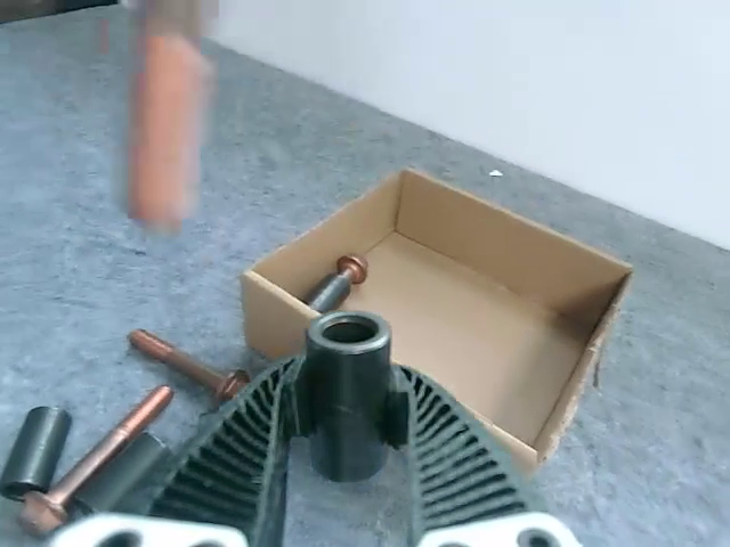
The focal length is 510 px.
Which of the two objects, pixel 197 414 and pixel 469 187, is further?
pixel 469 187

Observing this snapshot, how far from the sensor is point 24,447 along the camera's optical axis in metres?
0.207

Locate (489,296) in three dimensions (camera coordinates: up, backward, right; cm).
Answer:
(-1.5, -33.4, 7.3)

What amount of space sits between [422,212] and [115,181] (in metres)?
0.226

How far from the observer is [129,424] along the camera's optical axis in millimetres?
229

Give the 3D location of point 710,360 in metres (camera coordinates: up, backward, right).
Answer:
(-0.054, -0.320, 0.206)

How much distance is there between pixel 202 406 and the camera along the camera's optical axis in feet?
0.816

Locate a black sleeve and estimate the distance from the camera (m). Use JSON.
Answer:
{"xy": [348, 389], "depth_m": 0.110}

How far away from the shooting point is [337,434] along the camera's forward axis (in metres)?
0.116

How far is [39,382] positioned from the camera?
246mm

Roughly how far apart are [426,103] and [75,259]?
33.9cm

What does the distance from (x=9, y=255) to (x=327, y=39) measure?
0.362m

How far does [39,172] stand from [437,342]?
1.024 ft

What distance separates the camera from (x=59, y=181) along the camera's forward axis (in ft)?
1.212

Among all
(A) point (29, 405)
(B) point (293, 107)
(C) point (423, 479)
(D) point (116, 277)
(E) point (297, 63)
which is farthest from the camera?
(E) point (297, 63)

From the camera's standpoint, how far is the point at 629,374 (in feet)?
0.993

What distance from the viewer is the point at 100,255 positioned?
31.7cm

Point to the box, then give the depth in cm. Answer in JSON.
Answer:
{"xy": [456, 309], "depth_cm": 32.2}

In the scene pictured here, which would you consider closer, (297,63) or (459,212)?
(459,212)
